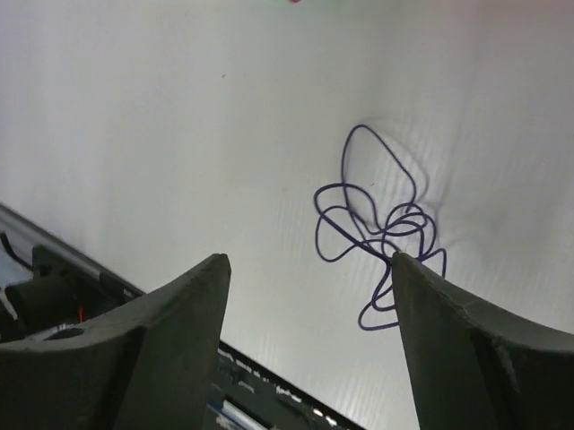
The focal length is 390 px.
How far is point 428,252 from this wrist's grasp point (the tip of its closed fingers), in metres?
0.11

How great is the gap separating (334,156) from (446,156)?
73 mm

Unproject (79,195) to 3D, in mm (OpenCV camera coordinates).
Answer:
(-240, -22, 463)

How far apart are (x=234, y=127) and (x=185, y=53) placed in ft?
0.27

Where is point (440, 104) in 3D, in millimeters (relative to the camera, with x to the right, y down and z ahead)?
(87, -63, 214)

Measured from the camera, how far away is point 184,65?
0.33 meters

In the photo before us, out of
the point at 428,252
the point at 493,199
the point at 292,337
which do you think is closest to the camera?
the point at 493,199

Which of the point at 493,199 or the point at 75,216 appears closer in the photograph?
the point at 493,199

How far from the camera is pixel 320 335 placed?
0.939ft

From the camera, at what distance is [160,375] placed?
0.09m

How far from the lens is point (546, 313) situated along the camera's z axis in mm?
196

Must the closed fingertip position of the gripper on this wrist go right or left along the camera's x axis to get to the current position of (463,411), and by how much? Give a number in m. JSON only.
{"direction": "right", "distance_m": 0.028}

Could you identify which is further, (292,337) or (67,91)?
(67,91)

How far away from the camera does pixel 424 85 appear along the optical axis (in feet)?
0.72

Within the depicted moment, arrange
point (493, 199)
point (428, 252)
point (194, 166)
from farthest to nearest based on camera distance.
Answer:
point (194, 166) → point (428, 252) → point (493, 199)

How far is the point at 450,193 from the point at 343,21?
0.13 metres

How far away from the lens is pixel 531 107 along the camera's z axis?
18.9cm

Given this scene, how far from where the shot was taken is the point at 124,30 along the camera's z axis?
372 millimetres

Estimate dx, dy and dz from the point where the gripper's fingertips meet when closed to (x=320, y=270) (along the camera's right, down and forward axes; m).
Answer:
(0.016, 0.022, 0.129)

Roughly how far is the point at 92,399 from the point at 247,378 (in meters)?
0.30

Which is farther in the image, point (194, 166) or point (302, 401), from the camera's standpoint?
point (194, 166)

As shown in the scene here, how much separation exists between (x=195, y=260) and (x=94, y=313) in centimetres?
18.6

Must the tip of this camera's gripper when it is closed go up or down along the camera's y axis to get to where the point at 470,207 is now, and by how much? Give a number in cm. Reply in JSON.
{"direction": "up", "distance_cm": 2.2}

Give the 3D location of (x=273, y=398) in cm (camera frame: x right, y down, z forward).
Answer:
(-1.1, 15.3, 32.4)

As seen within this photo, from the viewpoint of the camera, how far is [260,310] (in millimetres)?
319

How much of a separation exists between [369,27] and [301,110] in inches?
2.69

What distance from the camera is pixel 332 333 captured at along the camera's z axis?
0.919 feet
